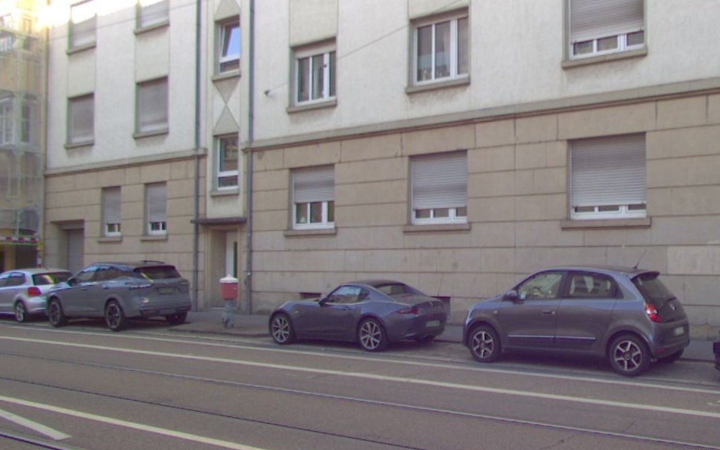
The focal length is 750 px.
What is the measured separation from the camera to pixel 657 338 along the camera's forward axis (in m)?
10.1

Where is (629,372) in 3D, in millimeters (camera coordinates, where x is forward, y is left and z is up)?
(10169, -3790, -2021)

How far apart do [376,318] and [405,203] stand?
4999 mm

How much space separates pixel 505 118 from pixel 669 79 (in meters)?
3.63

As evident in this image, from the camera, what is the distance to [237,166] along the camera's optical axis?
873 inches

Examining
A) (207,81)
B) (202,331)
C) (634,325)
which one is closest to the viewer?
(634,325)

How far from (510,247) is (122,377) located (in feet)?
27.7

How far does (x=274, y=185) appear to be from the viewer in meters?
21.0

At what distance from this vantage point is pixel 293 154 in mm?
20592

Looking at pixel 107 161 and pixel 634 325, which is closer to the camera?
pixel 634 325

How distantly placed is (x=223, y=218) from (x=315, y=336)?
29.3ft

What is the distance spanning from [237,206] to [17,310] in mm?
6453

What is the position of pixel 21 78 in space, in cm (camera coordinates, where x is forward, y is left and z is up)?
(2861, 1172, 499)

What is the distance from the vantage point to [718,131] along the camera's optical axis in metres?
13.1

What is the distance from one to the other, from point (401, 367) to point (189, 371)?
309cm

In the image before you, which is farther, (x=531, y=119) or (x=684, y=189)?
(x=531, y=119)

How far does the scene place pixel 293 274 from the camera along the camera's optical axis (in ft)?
66.9

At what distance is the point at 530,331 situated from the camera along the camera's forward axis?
11.3 meters

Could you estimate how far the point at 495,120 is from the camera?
1633 centimetres

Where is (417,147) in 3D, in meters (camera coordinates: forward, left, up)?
(17.77, -1.40, 1.78)

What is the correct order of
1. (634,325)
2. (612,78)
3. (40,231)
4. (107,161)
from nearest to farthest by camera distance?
(634,325), (612,78), (107,161), (40,231)

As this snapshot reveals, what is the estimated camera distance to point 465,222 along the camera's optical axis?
1699cm

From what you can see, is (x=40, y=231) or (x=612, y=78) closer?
(x=612, y=78)
